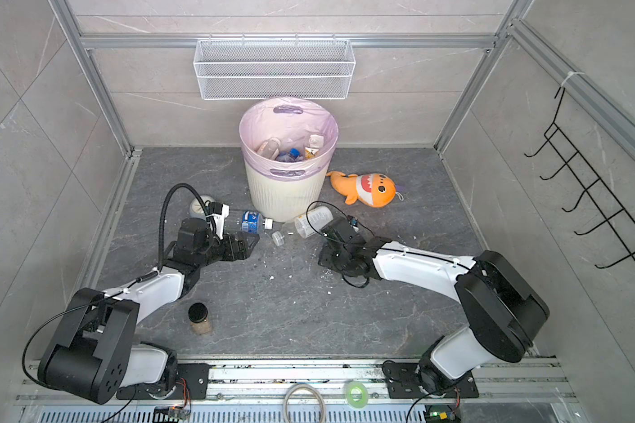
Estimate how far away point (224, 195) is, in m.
1.092
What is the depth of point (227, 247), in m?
0.791
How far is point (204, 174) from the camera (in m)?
1.151
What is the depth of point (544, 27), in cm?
80.2
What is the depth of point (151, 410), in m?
0.722
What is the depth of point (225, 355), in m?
0.801
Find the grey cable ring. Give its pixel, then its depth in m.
(285, 406), 0.711 m
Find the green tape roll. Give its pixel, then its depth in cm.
(361, 402), 72.2 cm
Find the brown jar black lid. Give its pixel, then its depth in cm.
(198, 314), 75.8 cm
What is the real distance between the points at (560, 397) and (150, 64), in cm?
134.8
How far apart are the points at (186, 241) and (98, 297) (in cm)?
23.8
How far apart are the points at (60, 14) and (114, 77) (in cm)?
22.7
